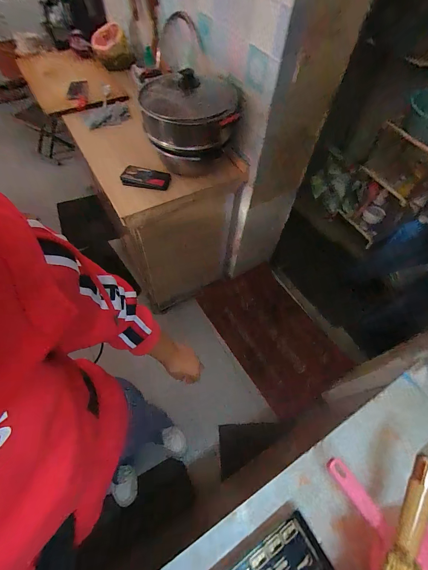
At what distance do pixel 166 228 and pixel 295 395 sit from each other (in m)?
0.924

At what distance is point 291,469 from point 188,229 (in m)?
0.837

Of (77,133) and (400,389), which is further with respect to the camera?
(77,133)

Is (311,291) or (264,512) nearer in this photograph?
(264,512)

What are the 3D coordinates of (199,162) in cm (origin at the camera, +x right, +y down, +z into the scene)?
(-4.7, -38.9, 85.0)

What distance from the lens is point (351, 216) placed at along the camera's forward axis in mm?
1770

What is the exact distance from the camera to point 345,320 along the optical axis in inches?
54.26

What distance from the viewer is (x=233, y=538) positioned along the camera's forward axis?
0.475 metres

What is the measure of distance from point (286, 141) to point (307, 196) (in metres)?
1.242

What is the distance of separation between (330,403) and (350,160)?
1.507 meters

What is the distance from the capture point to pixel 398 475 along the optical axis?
521mm

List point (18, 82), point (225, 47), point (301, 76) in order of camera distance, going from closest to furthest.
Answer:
point (301, 76) → point (225, 47) → point (18, 82)

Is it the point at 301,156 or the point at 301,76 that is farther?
the point at 301,156

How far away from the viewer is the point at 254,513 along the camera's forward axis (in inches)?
19.39

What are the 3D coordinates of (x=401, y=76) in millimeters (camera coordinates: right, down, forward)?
(961, -1073, 1377)

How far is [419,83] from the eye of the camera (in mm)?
1336

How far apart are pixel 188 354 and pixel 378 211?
1.663 m

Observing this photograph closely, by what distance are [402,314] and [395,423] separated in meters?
0.845

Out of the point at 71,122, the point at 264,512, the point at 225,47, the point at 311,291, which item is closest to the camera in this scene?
the point at 264,512

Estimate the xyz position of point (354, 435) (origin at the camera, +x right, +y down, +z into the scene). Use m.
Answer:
(0.290, 0.310, 0.554)

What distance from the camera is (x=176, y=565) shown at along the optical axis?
0.450m

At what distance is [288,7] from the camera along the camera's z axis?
0.645 meters

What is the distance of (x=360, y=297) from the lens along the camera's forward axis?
1.356 metres
